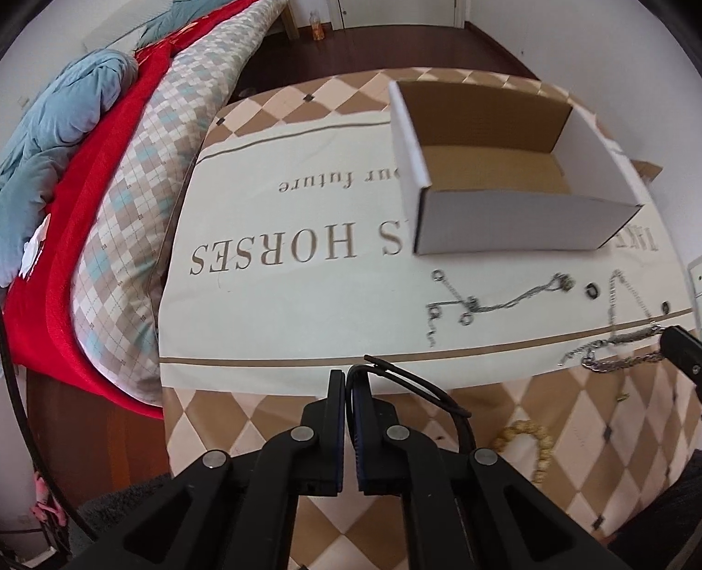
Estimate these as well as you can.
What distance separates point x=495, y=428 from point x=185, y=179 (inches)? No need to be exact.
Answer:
18 in
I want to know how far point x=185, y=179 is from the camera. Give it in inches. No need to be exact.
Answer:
13 in
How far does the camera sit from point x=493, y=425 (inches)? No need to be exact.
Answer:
6 in
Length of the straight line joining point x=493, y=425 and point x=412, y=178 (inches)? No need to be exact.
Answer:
6 in
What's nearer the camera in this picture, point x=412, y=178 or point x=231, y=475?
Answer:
point x=231, y=475
